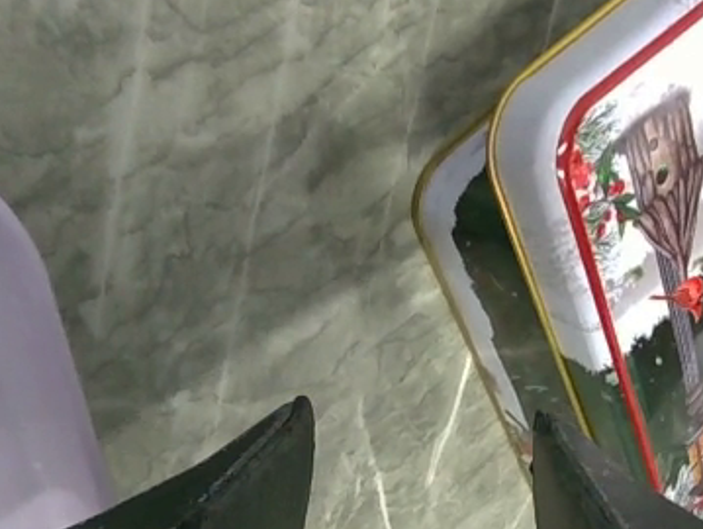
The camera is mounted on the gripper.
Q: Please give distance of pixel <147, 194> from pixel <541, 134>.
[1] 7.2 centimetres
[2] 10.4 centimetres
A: [1] 7.2 centimetres
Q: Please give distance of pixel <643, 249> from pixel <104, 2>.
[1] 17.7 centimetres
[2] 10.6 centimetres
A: [2] 10.6 centimetres
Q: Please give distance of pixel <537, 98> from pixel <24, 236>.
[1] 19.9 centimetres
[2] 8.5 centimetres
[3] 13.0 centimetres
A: [2] 8.5 centimetres
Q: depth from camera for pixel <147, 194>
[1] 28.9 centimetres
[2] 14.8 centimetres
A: [2] 14.8 centimetres
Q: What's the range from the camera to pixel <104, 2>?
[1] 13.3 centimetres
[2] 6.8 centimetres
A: [1] 13.3 centimetres
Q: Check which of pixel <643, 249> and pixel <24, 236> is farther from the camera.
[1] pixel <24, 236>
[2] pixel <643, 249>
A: [2] pixel <643, 249>
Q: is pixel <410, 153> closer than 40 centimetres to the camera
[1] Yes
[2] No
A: [1] Yes
